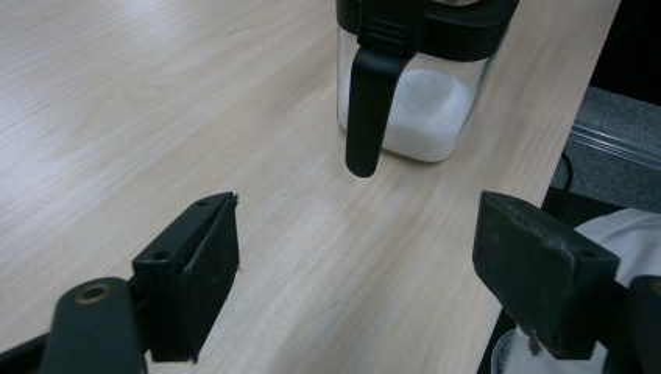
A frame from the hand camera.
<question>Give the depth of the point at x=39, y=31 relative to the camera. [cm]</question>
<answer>~29.1 centimeters</answer>
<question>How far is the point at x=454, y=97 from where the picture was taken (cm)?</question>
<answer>~15.5 centimeters</answer>
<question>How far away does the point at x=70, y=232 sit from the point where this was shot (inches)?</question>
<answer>~6.6 inches</answer>
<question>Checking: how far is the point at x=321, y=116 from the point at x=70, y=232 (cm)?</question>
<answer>~15.2 centimeters</answer>
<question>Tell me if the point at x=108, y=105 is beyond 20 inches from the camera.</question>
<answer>No</answer>
